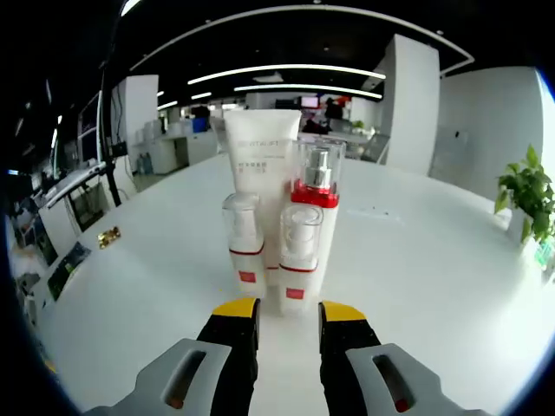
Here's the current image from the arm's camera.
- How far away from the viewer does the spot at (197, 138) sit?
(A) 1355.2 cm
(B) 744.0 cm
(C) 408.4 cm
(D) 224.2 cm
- (D)
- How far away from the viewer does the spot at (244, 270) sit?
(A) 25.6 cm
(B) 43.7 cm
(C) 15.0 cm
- (C)
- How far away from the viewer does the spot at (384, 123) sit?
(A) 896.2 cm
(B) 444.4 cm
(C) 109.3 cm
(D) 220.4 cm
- (D)
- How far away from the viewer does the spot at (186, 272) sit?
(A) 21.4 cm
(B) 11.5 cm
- (A)
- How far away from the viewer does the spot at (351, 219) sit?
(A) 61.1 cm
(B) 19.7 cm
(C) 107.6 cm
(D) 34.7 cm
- (D)
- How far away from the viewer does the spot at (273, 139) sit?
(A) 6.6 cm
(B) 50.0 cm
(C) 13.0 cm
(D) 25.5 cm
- (C)
